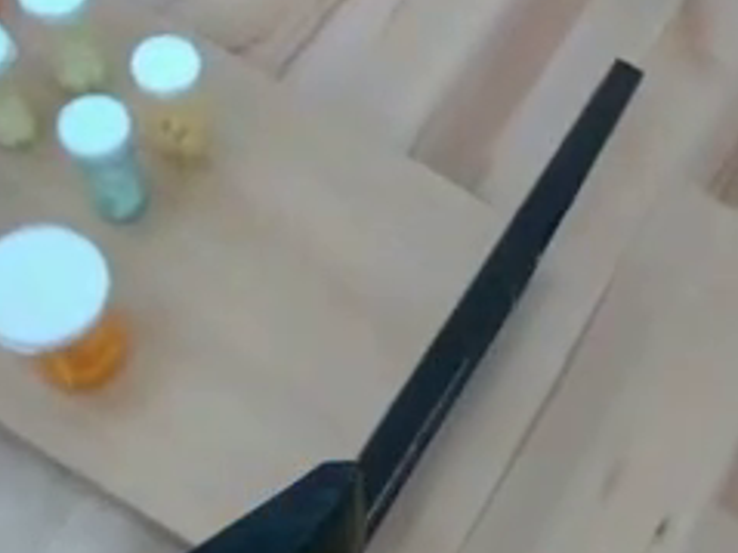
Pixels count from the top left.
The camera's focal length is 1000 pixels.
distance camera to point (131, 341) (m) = 0.426
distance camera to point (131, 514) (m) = 0.441
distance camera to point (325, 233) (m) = 0.453
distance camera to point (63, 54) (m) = 0.444
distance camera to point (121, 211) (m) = 0.438
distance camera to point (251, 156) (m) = 0.466
